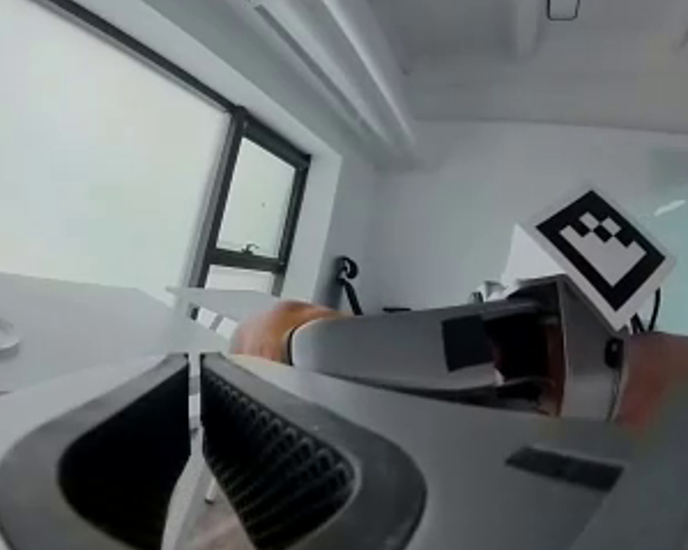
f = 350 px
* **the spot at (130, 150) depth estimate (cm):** 120.9
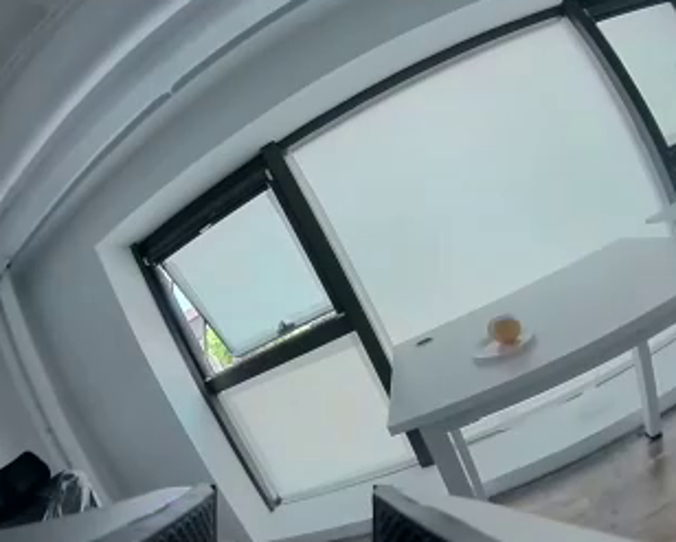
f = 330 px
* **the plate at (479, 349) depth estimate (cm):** 72.5
